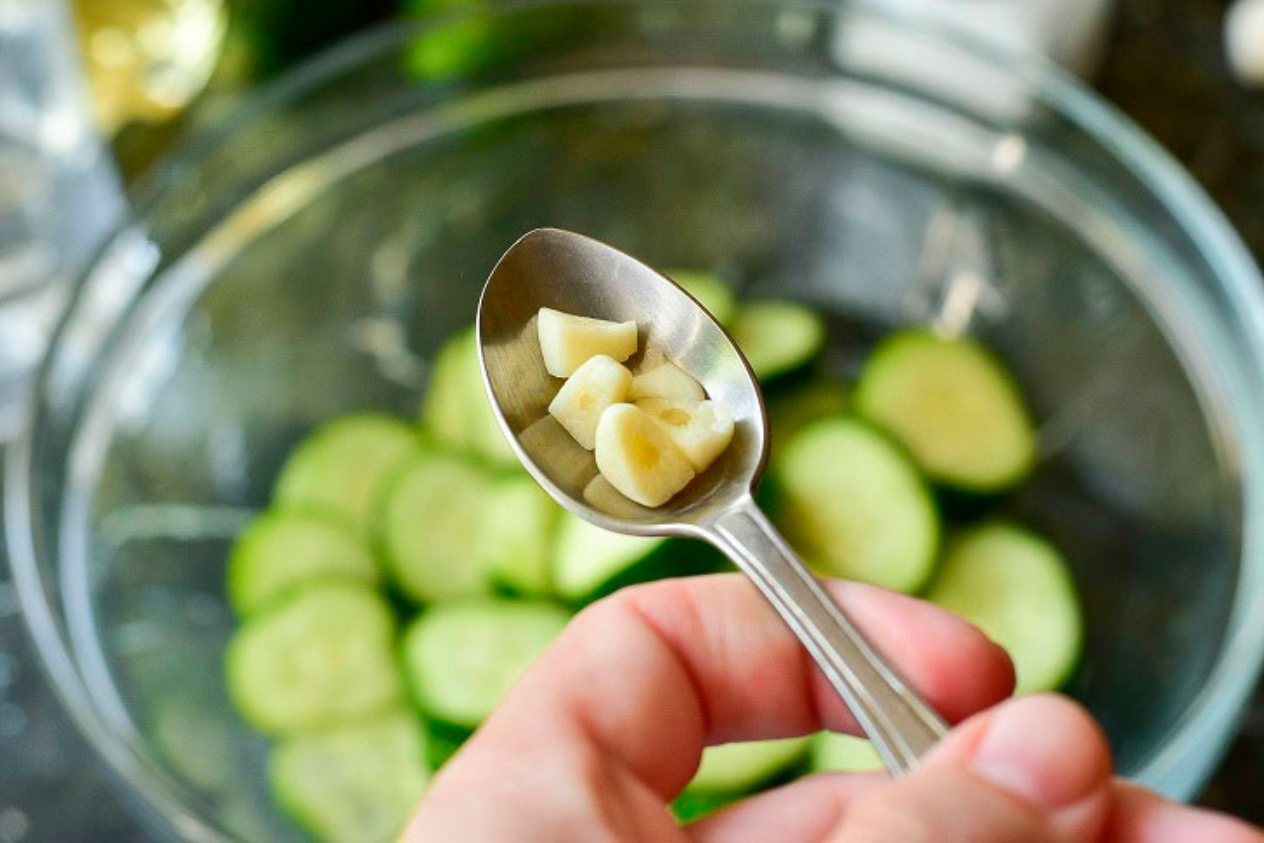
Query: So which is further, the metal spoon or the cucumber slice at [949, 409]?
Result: The cucumber slice
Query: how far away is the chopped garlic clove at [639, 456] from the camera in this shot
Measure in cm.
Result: 29.9 cm
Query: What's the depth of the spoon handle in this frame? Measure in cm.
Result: 28.7 cm
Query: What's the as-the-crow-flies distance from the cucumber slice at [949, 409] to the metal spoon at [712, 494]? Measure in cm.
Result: 20.8 cm
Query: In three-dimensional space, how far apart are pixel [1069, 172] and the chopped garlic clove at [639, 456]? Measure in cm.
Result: 24.5 cm
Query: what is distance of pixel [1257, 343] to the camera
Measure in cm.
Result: 45.5 cm
